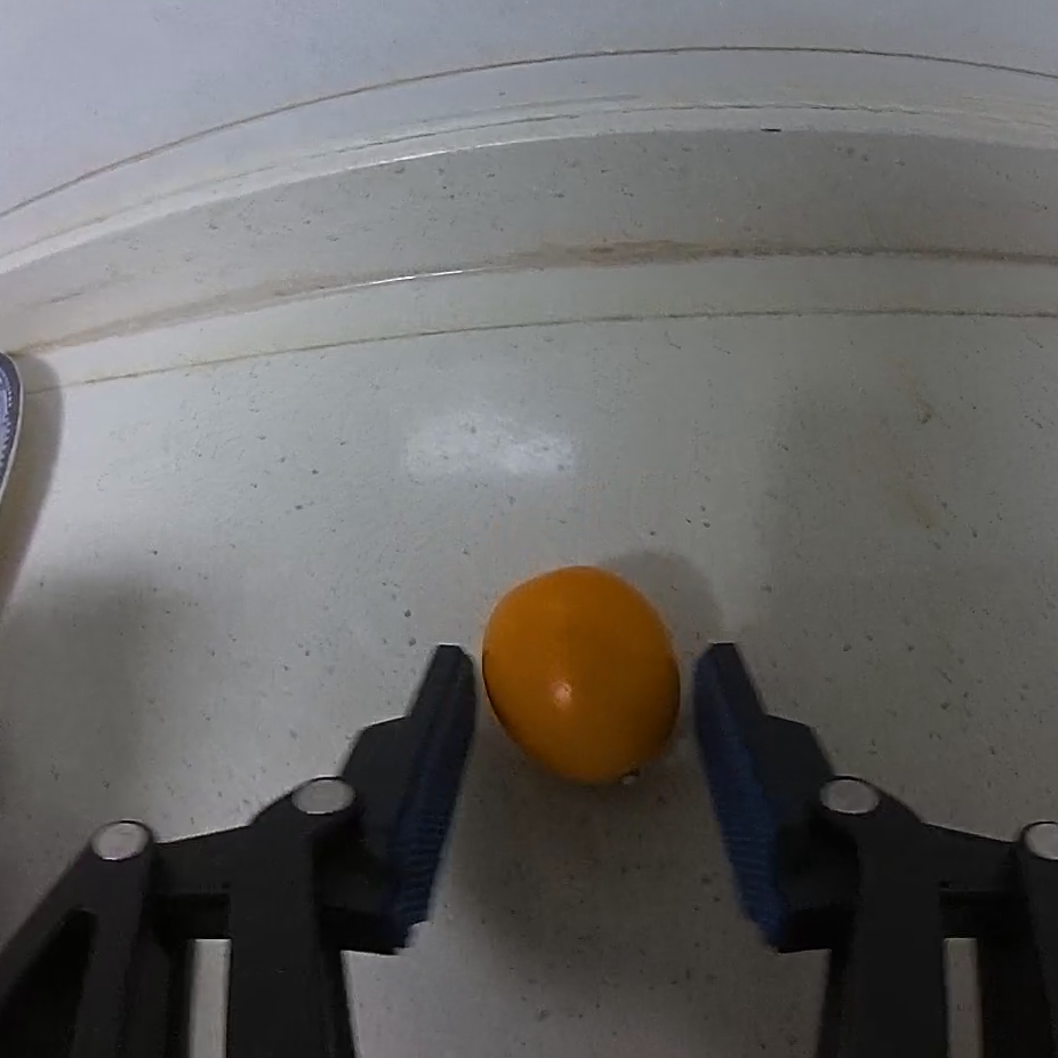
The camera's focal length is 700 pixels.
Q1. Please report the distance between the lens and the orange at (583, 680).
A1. 10.4 cm

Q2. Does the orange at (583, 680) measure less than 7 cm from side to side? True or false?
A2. true

